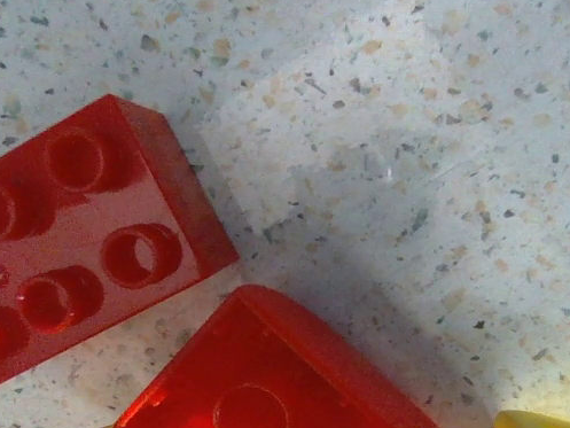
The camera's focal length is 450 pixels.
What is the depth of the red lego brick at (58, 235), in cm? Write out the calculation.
Physical span ≈ 3.0 cm
Endpoints: (15, 150), (106, 327)
Span in the image = √((106 - 15)² + (327 - 150)²) = 199 px
Depth = focal length · physical span / span in the image = 450 · 3.0 / 199 = 6.8 cm
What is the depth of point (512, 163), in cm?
8.4
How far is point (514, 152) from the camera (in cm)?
8.3
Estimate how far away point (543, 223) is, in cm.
8.5
